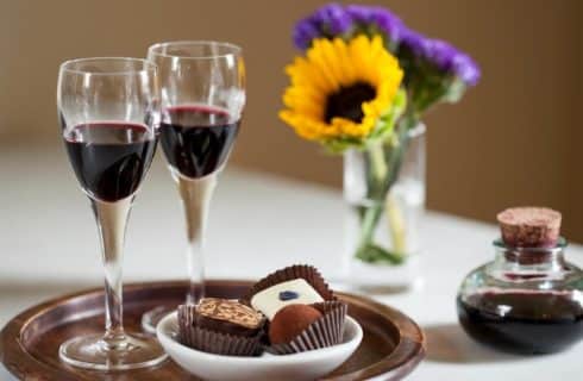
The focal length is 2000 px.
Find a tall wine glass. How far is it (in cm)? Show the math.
Location: (110, 185)
Endpoints: (107, 58), (112, 368)
Apparent span = √((112 - 107)² + (368 - 58)²) = 310 px
Physical span ≈ 15.7 cm
Distance = focal length · physical span / apparent span = 2000 · 15.7 / 310 = 101.3 cm
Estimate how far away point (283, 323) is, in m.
0.978
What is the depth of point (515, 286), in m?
1.069
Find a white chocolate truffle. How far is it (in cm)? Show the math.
Location: (284, 297)
Endpoints: (251, 304), (315, 291)
Apparent span = √((315 - 251)² + (304 - 291)²) = 65 px
Physical span ≈ 3.3 cm
Distance = focal length · physical span / apparent span = 2000 · 3.3 / 65 = 101.5 cm
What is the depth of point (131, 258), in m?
1.306
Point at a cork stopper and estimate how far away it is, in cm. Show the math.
Location: (530, 226)
Endpoints: (500, 225), (559, 228)
Apparent span = √((559 - 500)² + (228 - 225)²) = 59 px
Physical span ≈ 3.2 cm
Distance = focal length · physical span / apparent span = 2000 · 3.2 / 59 = 108.5 cm
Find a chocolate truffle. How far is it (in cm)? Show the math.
Location: (227, 317)
Endpoints: (196, 311), (263, 323)
Apparent span = √((263 - 196)² + (323 - 311)²) = 68 px
Physical span ≈ 3.3 cm
Distance = focal length · physical span / apparent span = 2000 · 3.3 / 68 = 97.1 cm
